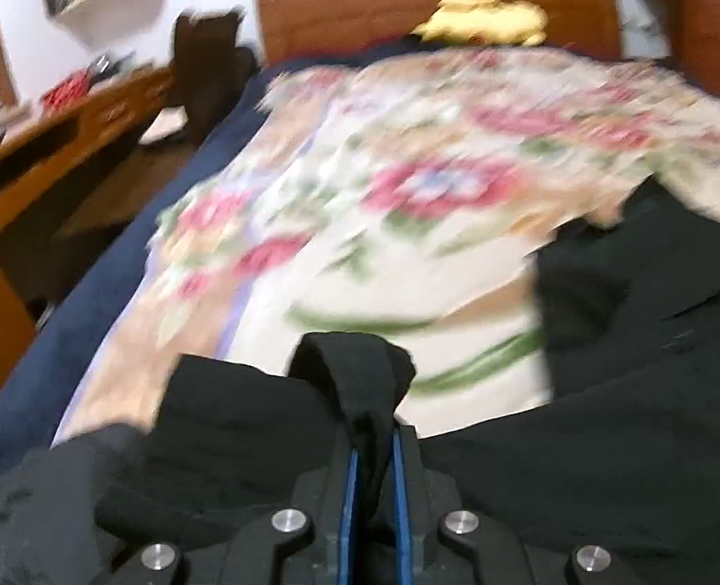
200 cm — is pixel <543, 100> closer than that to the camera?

Yes.

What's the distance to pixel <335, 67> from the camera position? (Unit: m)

Somewhere near 1.294 m.

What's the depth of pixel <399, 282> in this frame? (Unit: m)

About 0.349 m from the camera.

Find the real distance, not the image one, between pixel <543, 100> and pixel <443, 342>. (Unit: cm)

About 82.5 cm apart.

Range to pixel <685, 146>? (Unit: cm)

I'd say 54.0 cm.

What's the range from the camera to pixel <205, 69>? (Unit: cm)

Roughly 98.2 cm from the viewpoint.

